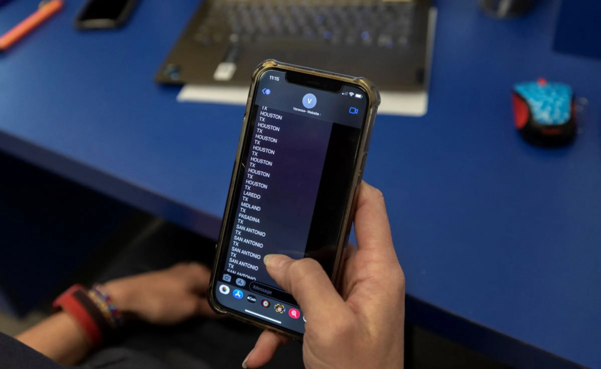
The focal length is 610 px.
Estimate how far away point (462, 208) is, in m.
0.657
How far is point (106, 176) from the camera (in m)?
0.733
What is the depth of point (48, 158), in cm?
76.9
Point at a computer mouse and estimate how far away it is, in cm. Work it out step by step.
Location: (545, 112)
Edge pixels: (523, 83), (568, 143)
Span in pixels = sqrt((568 - 523)^2 + (143 - 83)^2) = 75 px
Actual span ≈ 8.5 cm
Depth = focal length * actual span / span in pixels = 610 * 8.5 / 75 = 69.1 cm
